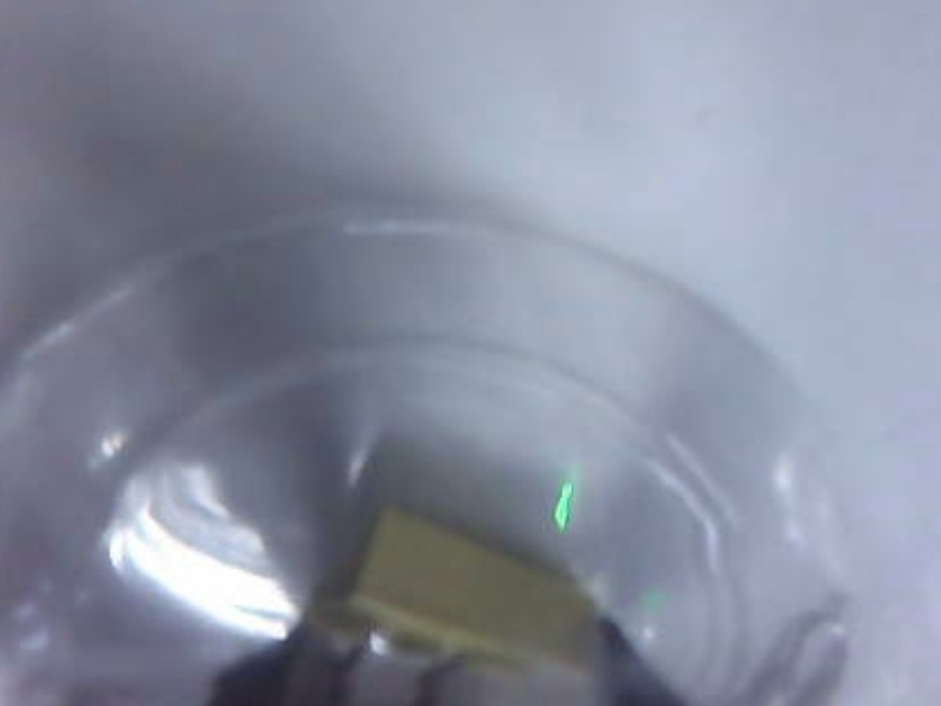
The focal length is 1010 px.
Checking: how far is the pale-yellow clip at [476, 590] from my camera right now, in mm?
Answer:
Roughly 100 mm from the viewpoint.
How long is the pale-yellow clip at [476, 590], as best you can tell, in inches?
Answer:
Somewhere around 1.0 in.
